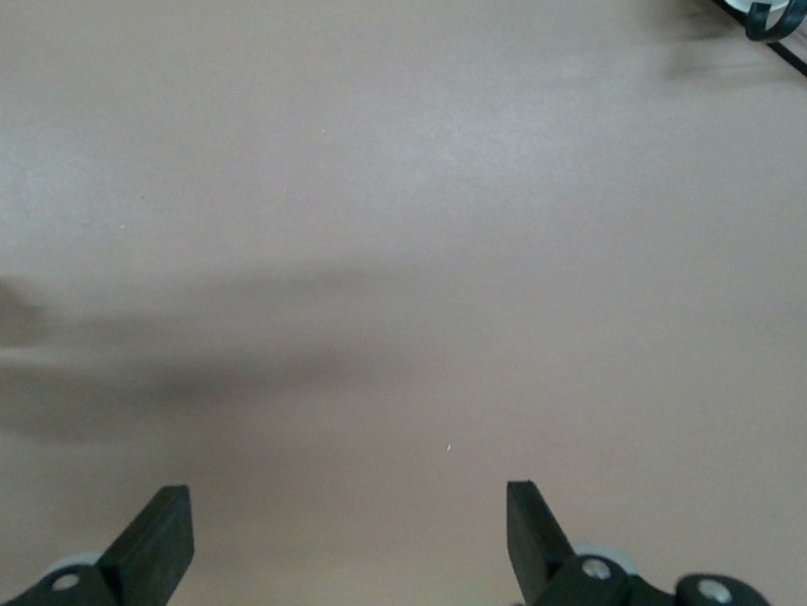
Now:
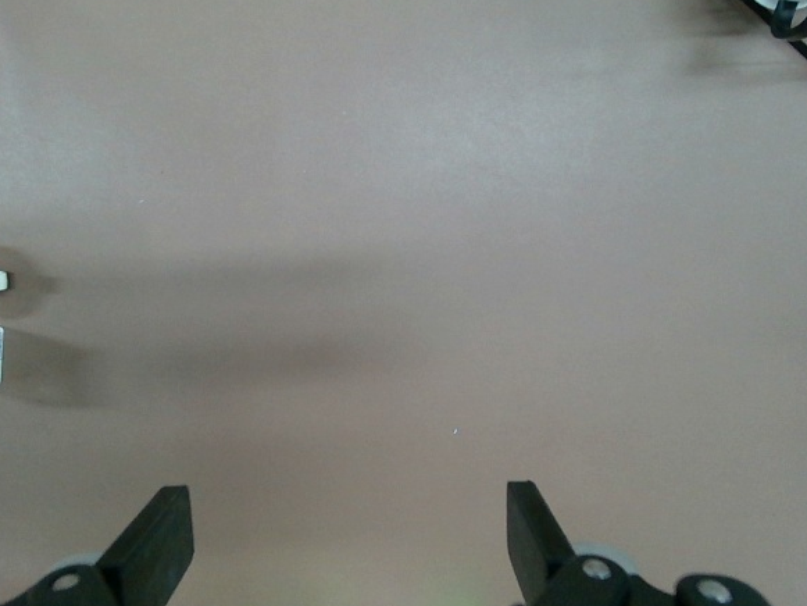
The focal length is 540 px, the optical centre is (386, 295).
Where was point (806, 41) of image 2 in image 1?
[783, 41]
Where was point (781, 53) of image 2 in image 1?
[758, 55]
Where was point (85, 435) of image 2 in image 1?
[73, 465]
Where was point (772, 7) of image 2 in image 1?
[746, 10]
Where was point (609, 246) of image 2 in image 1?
[595, 254]
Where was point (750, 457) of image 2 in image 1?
[751, 463]
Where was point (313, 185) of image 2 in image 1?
[294, 204]
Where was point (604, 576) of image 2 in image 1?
on the gripper
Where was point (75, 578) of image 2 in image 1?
on the gripper
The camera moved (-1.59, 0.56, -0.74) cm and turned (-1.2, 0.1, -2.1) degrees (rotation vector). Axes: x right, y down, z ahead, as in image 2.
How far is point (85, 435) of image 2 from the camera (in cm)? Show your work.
Match in image 1: (73, 465)
Lens distortion: small
Without the rotation = (73, 465) rotated by (1.2, -0.1, 2.1) degrees = (68, 441)
Disparity in x = 68 - 85 = -17 px
Pixels from centre = 68 - 386 = -318 px
Depth = (focal length × move right - pixels from centre × move ahead) / disparity = (540 × (-1.59) - (-318) × (-0.74)) / (-17) = (-858.6 - 235.32) / (-17) = -1093.92 / (-17) = 64.3 cm
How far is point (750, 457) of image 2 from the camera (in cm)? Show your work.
Match in image 1: (751, 463)
Lens distortion: small
Without the rotation = (751, 463) rotated by (1.2, -0.1, 2.1) degrees = (741, 464)
Disparity in x = 741 - 750 = -9 px, too small to triangulate
Depth by eye ≈ 62.8 cm
